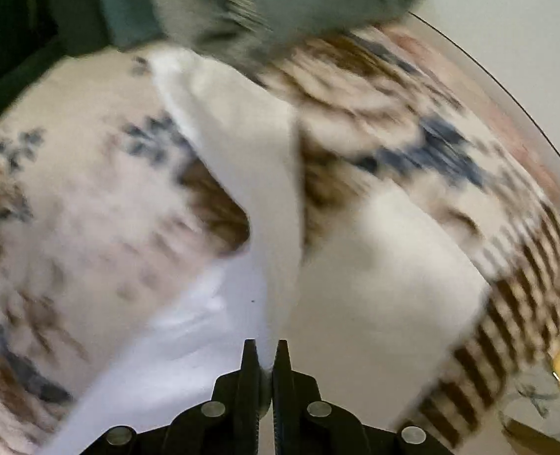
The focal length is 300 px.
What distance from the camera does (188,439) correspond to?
5.4 centimetres

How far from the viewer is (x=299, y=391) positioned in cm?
8.0

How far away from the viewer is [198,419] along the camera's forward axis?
0.063 m

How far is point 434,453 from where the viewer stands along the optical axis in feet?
0.160

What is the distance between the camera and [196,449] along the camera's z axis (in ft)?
0.168

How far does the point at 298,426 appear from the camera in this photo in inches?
2.53

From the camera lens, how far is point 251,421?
6.5 cm

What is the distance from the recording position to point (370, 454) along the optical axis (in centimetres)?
4.9

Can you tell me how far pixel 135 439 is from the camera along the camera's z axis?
0.177ft
